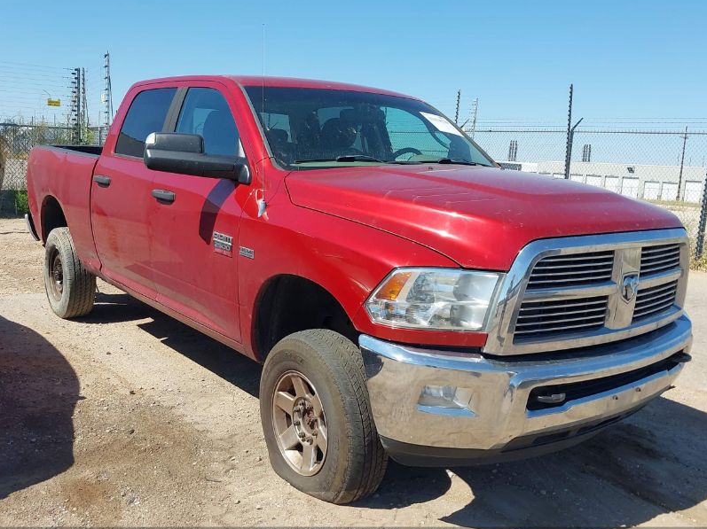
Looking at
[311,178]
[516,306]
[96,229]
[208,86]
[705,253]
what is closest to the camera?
[516,306]

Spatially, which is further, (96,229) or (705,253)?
(705,253)

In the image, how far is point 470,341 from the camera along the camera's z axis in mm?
2485

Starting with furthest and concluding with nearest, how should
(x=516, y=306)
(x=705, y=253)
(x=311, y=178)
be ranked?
1. (x=705, y=253)
2. (x=311, y=178)
3. (x=516, y=306)

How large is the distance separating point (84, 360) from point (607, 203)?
3.86 metres

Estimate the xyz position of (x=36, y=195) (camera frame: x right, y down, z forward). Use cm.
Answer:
(-293, -64, 616)

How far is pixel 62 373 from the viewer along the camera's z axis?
4.68 metres

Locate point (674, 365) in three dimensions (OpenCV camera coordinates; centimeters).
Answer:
(153, 48, 315)

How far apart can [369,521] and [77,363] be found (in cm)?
289

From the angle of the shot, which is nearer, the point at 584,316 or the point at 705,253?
the point at 584,316

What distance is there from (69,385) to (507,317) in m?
3.25

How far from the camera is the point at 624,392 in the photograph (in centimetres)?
281

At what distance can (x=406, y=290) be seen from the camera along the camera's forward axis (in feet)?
8.33

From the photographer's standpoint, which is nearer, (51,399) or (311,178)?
(311,178)

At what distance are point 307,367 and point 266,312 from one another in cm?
62

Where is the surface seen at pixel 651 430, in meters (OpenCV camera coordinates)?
(1.84, 1.02, 4.07)

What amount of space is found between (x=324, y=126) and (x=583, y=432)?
7.05ft

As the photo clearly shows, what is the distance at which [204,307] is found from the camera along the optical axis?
383 cm

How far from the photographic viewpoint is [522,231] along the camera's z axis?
253 centimetres

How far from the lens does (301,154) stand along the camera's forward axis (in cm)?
361

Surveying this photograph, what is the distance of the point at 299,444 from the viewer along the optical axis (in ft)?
10.5

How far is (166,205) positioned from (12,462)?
163cm

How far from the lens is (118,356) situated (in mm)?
5094
